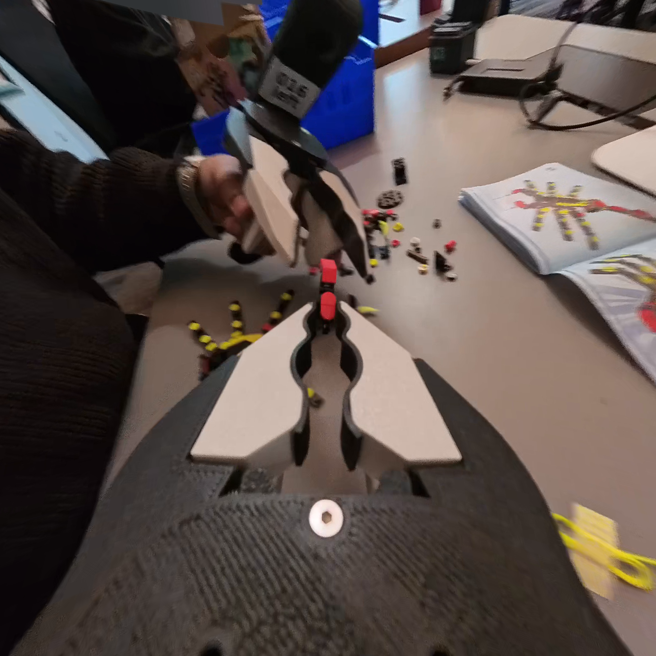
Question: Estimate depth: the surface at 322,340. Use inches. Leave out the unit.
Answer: 9.8

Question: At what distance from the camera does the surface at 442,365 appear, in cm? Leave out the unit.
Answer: 20.7

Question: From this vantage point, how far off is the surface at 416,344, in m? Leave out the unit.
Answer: 0.222

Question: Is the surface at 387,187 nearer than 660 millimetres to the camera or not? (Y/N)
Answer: Y

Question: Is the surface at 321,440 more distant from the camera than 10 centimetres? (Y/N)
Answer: Y

